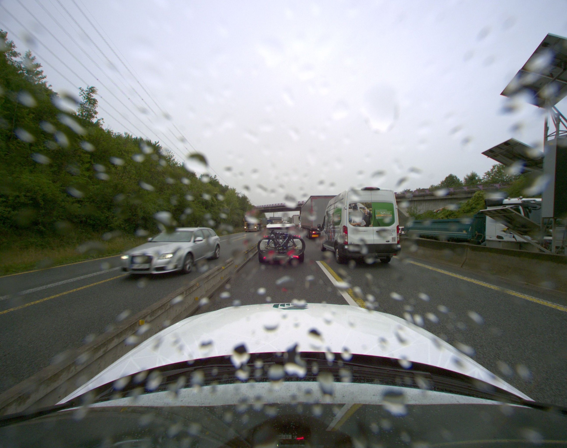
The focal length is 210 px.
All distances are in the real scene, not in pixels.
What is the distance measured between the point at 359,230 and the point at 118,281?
7426 millimetres

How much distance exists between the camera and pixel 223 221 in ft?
132

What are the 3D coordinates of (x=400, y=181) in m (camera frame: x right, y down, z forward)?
(3.77, -1.35, 7.09)

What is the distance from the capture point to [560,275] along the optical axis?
4.75 m

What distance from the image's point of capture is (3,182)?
31.9 feet

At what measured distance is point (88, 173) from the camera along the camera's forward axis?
54.7 ft

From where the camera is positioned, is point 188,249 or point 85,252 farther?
point 85,252

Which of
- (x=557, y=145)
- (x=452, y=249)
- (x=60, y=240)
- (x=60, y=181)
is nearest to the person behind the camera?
(x=557, y=145)

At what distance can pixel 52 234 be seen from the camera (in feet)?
39.8

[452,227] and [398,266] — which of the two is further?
[452,227]

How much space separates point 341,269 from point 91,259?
11486 millimetres

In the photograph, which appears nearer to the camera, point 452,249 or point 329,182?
point 452,249

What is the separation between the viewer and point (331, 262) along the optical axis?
325 inches

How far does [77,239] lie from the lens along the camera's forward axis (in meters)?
12.8

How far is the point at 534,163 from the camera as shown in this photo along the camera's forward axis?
688 centimetres

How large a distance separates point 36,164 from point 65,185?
2.50 metres

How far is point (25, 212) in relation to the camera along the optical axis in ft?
34.7

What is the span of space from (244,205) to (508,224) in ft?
211

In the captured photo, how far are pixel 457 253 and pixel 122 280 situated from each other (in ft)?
35.7

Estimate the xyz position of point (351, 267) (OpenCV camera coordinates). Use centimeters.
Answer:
(213, 148, 709)

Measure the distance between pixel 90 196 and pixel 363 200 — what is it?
58.0ft

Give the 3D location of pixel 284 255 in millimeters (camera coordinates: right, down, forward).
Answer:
(-92, 1106, 7174)

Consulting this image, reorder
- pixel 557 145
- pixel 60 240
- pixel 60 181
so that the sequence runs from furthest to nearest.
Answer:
pixel 60 181
pixel 60 240
pixel 557 145
